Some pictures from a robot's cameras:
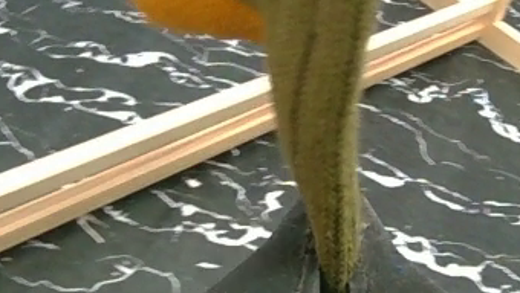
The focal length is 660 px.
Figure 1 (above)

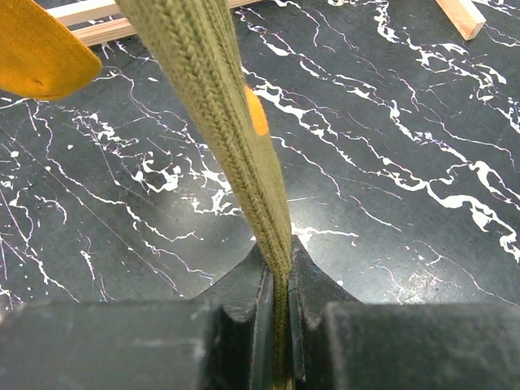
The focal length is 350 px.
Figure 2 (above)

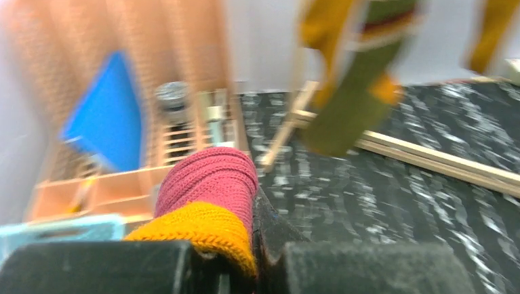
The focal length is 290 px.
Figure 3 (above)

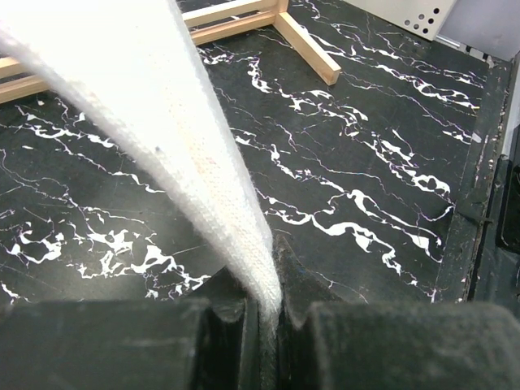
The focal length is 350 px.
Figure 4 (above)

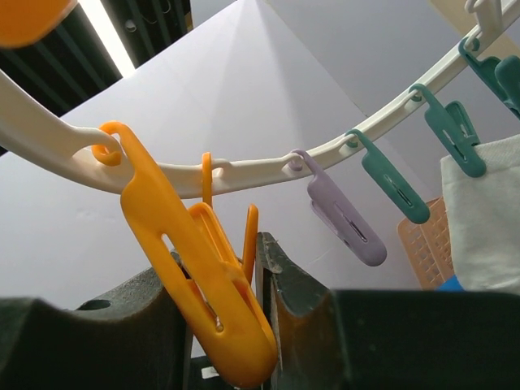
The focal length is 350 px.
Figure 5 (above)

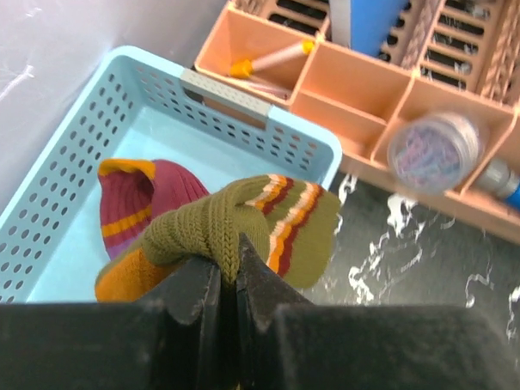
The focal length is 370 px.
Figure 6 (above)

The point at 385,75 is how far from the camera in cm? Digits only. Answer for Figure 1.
49.8
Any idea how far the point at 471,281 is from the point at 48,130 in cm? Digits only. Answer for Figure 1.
26.6
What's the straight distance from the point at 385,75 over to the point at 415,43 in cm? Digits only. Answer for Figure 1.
4.5
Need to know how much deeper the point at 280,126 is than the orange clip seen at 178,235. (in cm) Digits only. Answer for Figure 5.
73.9
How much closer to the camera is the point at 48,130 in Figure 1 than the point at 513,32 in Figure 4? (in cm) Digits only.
12.1
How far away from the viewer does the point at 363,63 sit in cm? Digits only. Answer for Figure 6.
30.1
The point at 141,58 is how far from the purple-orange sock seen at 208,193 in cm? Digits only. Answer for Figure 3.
50.0
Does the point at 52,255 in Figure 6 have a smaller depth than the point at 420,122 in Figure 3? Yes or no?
yes
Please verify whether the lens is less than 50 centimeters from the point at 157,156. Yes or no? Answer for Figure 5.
no
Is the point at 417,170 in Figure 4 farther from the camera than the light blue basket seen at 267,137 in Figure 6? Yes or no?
yes
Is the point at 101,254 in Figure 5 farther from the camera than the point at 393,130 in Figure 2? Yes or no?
yes
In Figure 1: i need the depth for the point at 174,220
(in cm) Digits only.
37.8
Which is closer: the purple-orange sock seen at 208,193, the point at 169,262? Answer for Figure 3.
point at 169,262
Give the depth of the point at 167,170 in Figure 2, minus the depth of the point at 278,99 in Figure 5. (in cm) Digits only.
-51.5
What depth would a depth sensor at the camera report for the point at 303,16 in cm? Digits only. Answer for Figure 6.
40.4
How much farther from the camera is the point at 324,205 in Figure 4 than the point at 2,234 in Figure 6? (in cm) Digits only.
8.9
